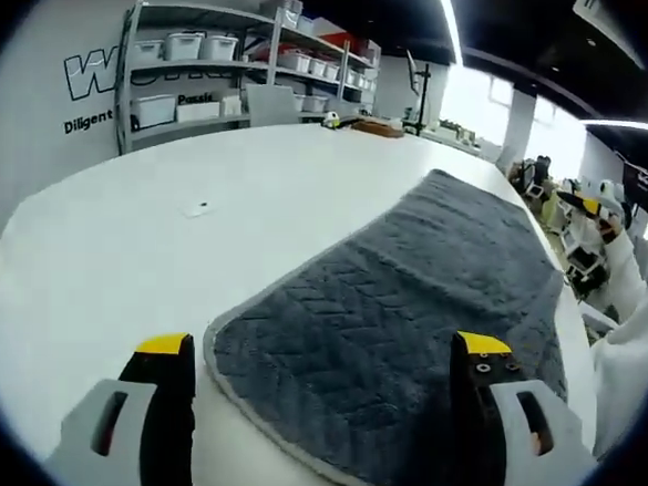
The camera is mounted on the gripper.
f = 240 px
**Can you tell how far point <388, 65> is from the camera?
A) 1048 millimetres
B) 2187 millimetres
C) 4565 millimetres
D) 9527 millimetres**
C) 4565 millimetres

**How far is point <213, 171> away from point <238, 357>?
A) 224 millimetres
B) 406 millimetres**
B) 406 millimetres

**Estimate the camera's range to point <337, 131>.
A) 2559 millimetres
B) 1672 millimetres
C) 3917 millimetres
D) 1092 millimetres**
D) 1092 millimetres

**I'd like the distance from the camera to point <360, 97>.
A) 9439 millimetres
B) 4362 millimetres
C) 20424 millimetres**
B) 4362 millimetres

